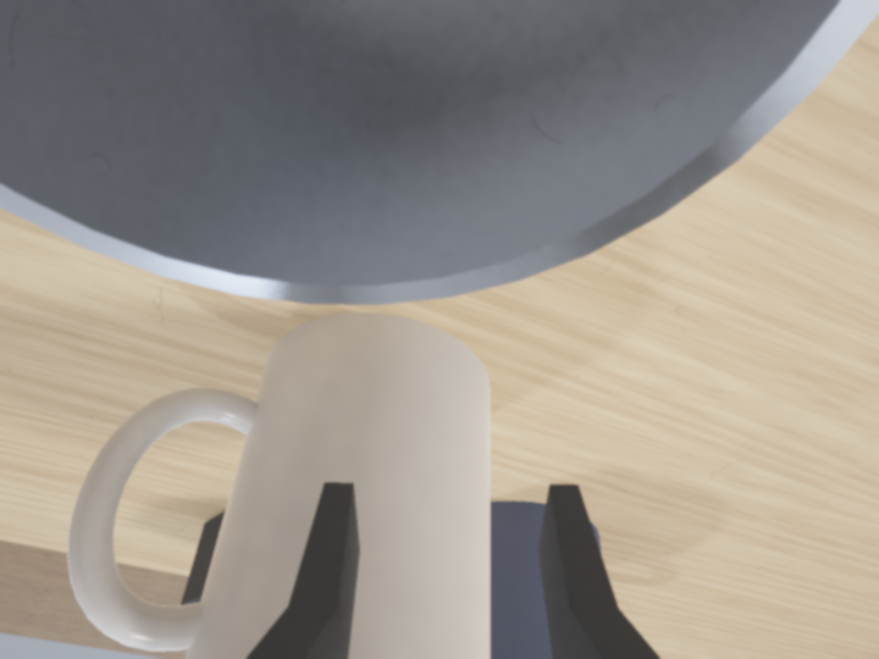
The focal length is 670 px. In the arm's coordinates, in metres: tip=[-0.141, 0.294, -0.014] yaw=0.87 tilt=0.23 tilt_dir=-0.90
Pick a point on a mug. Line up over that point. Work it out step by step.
Mug: pixel (303, 435)
Going straight down, the gripper lands at: (463, 203)
Gap right in the picture ≈ -0.040 m
Gap up in the picture ≈ -0.046 m
Picture right, in the arm's axes = (cos(yaw), sin(yaw)) = (cos(0.87), sin(0.87)) = (0.645, 0.764)
Picture up, in the arm's axes = (-sin(yaw), cos(yaw)) = (-0.764, 0.645)
Move = gap right · picture right + gap up · picture up = -0.040 · (0.645, 0.764) + (-0.046) · (-0.764, 0.645) = (0.009, -0.060) m
Goal = tip + move = (-0.141, 0.294) + (0.009, -0.060) = (-0.132, 0.234) m
Length of the move = √(0.009² + (-0.060)²) = 0.061 m
Already lined up (within 0.02 m)? 0.061 ≥ 0.02, so no
